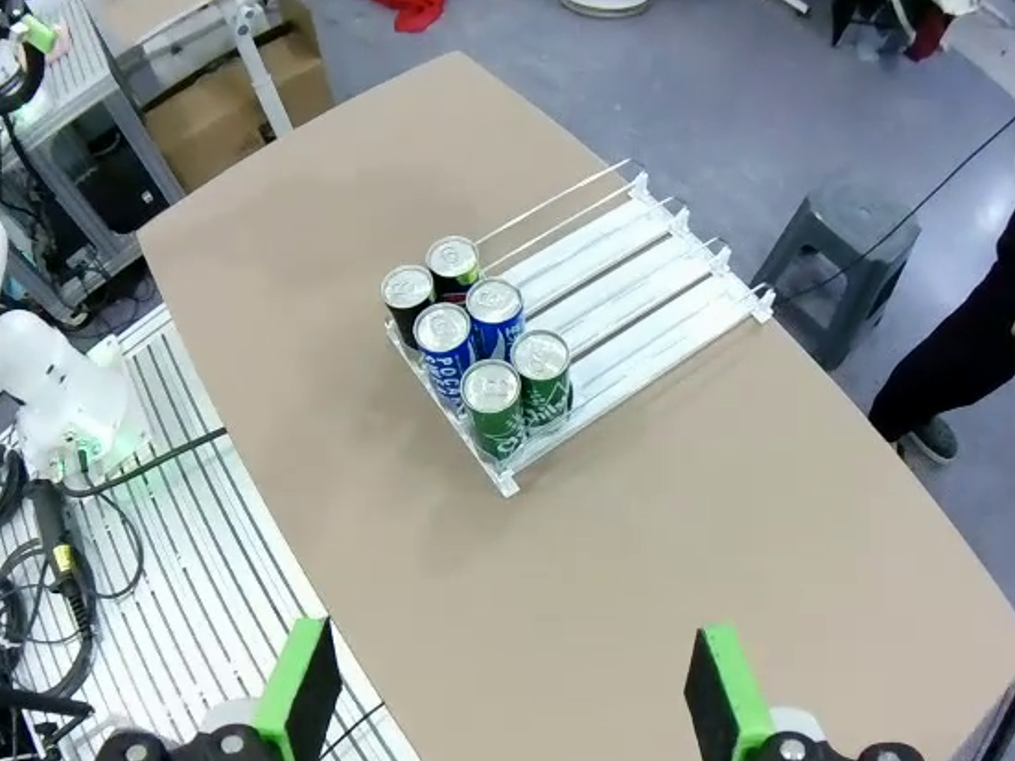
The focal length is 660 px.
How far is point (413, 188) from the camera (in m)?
0.841
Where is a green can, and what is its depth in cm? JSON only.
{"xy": [492, 395], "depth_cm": 56.2}
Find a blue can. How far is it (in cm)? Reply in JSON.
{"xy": [443, 325], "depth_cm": 59.1}
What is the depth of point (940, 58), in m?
2.137
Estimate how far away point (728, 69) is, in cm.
208.4
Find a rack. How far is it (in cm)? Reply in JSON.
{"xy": [627, 284], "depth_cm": 75.2}
